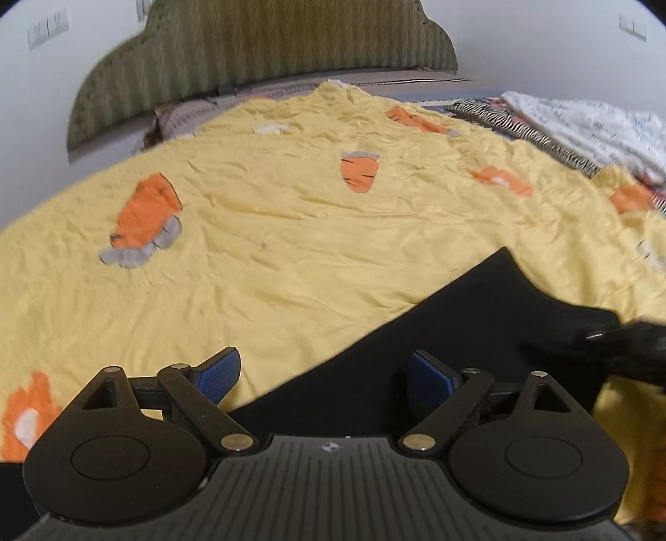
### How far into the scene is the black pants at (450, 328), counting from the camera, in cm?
18.6 cm, roughly.

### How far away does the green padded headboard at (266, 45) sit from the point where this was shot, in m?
About 0.961 m.

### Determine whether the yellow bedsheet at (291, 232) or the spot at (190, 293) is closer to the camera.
Closer: the spot at (190, 293)

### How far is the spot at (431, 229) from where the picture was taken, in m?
I'd estimate 0.260 m.

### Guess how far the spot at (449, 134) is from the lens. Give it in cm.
Close to 45.5 cm.

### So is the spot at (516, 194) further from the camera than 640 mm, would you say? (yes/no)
no

